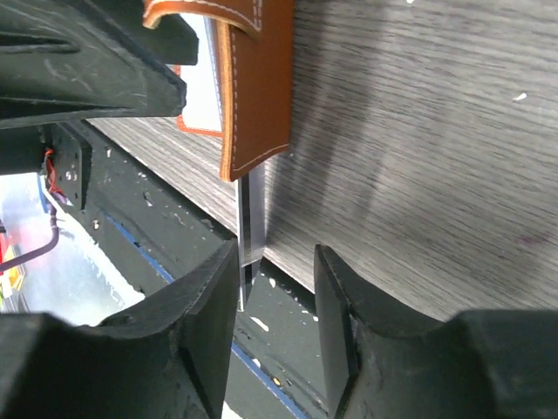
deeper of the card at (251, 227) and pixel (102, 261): pixel (102, 261)
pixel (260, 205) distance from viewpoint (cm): 18.2
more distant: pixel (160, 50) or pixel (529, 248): pixel (160, 50)
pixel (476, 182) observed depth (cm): 12.2
